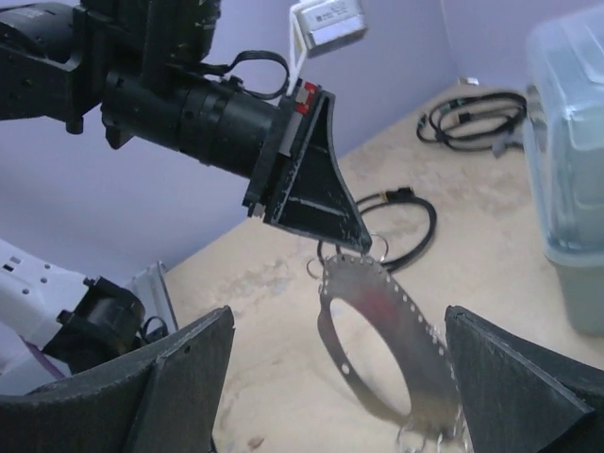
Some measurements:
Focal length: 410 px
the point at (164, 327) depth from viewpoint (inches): 22.5
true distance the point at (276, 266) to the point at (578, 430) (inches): 21.9
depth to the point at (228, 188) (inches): 29.8
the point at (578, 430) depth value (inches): 2.4
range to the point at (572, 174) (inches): 9.4
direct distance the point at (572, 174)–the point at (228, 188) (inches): 23.6
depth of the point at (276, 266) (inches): 24.0
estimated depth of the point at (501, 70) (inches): 30.3
